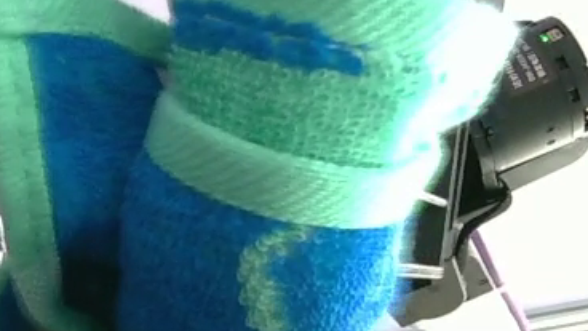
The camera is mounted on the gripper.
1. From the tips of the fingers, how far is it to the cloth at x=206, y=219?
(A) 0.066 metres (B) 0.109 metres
(A) 0.066 metres
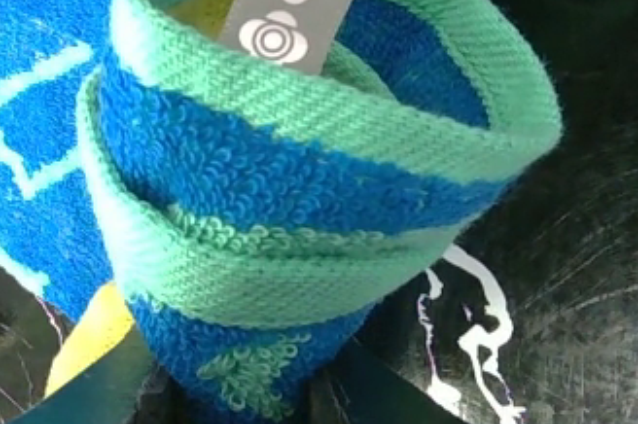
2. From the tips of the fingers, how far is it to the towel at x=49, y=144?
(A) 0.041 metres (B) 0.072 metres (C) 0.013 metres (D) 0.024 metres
(B) 0.072 metres
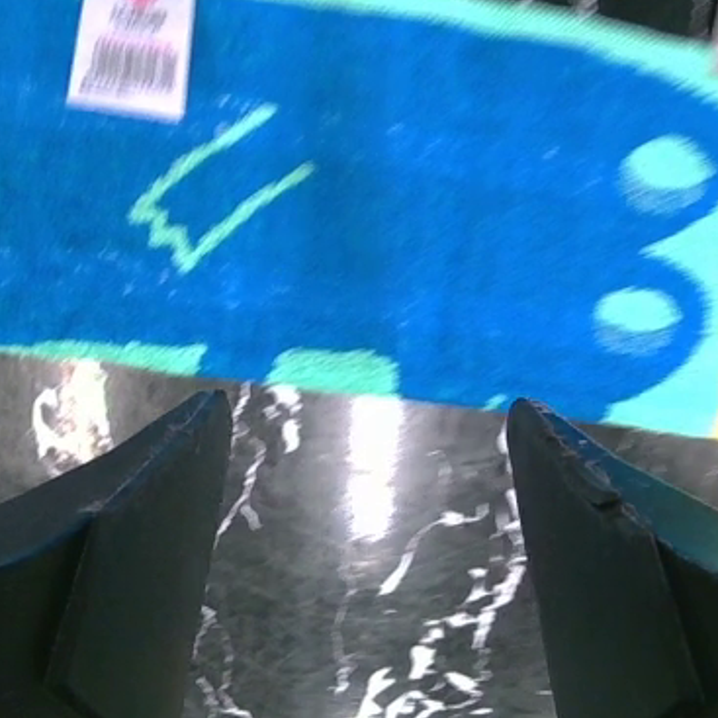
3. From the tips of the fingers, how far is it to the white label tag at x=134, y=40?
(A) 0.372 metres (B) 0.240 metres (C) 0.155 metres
(C) 0.155 metres
